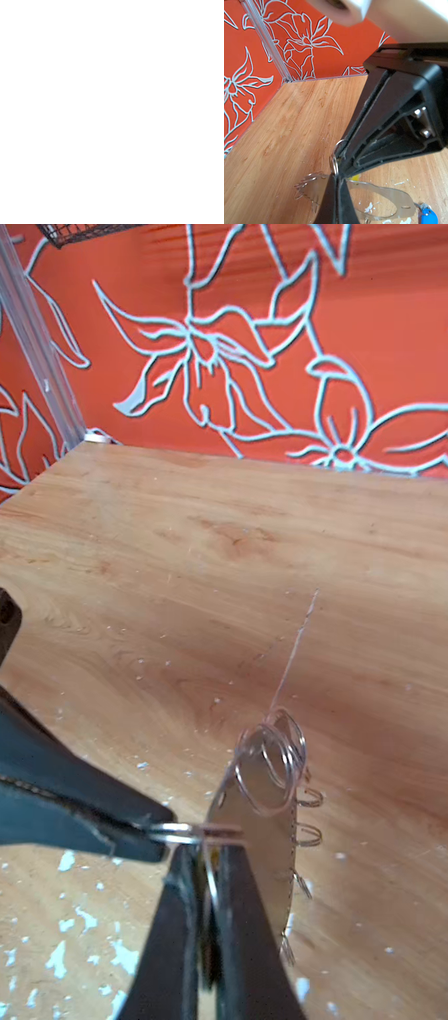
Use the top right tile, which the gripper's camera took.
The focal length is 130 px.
Operator: Determine the lateral and vertical displacement of the end effector required to align it with the grey plate @ (401, 198) in the end effector's frame.
Robot: 12.4 cm to the right and 16.2 cm down
Operator: Along the approach axis only, how far from the fingertips to the grey plate @ (401, 198)?
Robot: 7.7 cm
